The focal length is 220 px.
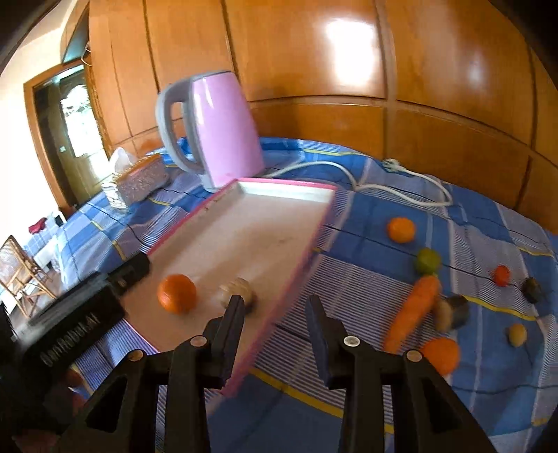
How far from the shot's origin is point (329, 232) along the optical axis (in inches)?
10.87

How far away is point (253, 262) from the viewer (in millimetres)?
248

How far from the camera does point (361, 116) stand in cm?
38.7

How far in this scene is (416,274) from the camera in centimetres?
20.6

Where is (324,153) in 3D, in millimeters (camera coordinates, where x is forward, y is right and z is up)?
(465, 119, 210)

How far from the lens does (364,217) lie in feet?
0.949

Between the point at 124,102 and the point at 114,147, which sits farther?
the point at 114,147

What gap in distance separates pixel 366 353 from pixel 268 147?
1.796 feet

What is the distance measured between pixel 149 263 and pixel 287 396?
0.143 m

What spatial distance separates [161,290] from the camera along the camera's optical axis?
7.22 inches

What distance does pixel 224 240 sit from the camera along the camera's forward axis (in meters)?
0.288

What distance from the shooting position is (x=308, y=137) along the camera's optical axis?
0.484 m

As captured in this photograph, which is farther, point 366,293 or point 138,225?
point 138,225

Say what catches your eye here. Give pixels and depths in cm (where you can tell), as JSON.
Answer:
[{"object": "green fruit", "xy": [427, 260], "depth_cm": 19.1}, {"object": "orange", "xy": [175, 292], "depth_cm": 18.4}, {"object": "beige round fruit", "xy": [239, 291]}, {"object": "carrot", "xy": [413, 309], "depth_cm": 15.4}]

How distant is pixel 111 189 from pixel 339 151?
56.8cm

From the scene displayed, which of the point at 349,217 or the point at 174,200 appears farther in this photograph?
the point at 174,200

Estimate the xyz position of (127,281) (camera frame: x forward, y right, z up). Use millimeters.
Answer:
(108, -90, -24)

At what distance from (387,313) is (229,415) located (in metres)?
0.167
